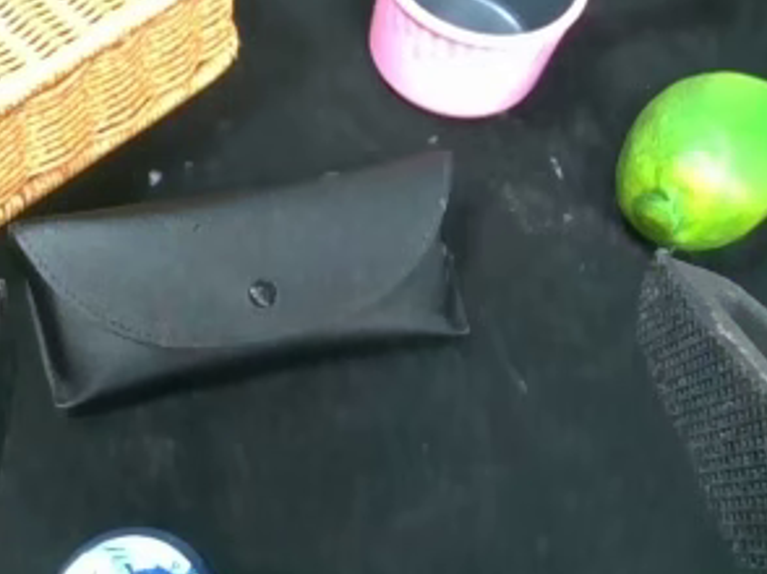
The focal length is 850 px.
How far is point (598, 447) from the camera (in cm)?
32.2
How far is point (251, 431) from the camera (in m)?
0.319
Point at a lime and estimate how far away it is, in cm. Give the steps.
Pixel: (713, 144)
Endpoints: (710, 74), (710, 249)
Span in the image = 249 − 74 = 175 px
Physical span ≈ 6.8 cm
Depth = focal length × physical span ÷ span in the image = 850 × 6.8 ÷ 175 = 33.0 cm
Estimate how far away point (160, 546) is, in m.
0.222
